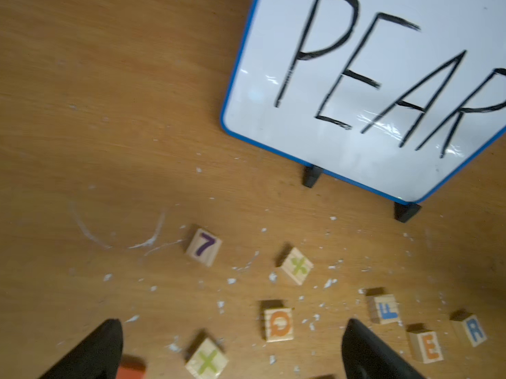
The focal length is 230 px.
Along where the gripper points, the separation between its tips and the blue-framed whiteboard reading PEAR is 20.2 cm.
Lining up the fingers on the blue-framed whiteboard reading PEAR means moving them 16.1 cm to the right and 7.8 cm up.
